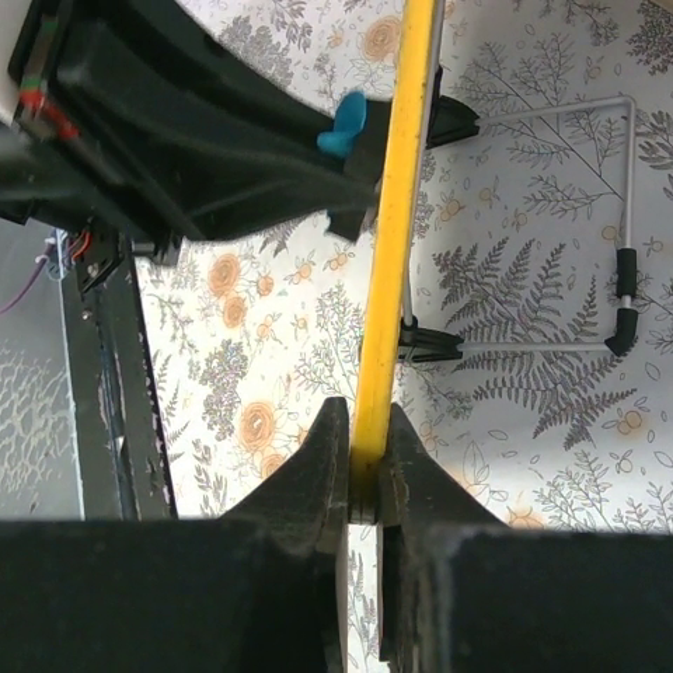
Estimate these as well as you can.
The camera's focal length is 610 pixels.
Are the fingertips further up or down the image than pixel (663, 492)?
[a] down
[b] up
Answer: [b] up
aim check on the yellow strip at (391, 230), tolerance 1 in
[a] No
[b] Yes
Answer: [a] No
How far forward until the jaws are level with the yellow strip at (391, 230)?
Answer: 0.3 in
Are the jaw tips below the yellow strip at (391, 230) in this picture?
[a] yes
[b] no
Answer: [a] yes
